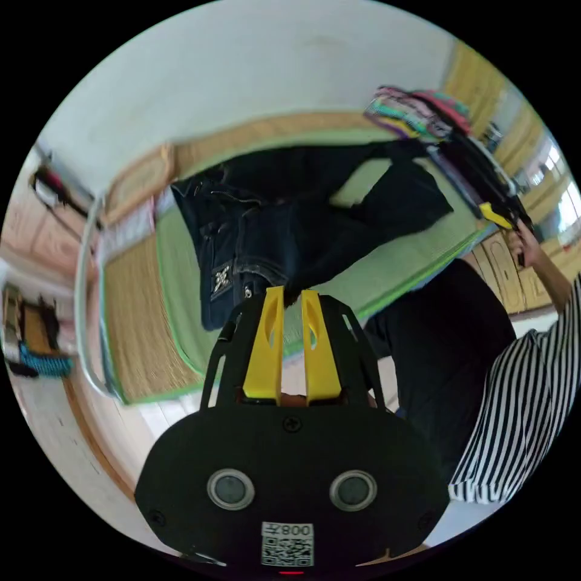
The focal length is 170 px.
What is the depth value of the spot at 279,150 (centimetres)? Answer: 37.2
how far away is the spot at 177,208 from the spot at 203,331
In centimetres, please. Answer: 32.7
Estimate how far from the lens the spot at 170,197 is. In centimetres, please. Answer: 34.3
What's the depth to the spot at 233,165 (centimetres)? Answer: 35.1
Check if the spot at 348,200 is closer to camera than the spot at 203,331. Answer: No.
